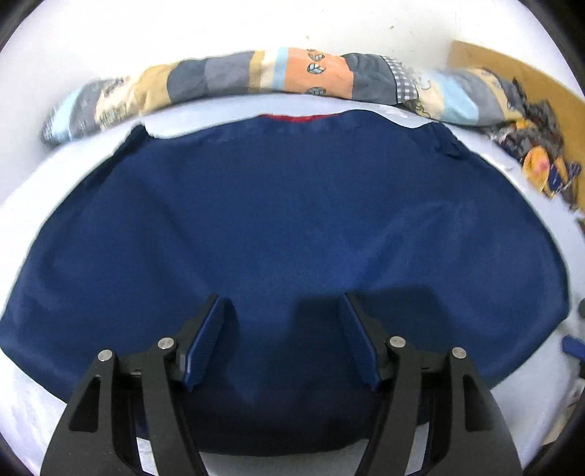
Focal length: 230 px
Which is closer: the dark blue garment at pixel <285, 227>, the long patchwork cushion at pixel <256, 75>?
dark blue garment
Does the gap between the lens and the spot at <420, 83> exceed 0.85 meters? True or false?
false
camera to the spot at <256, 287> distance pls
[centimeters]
12.9
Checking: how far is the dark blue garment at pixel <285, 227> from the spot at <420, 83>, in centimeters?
59.9
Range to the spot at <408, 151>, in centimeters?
21.7
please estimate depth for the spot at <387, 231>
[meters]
0.148
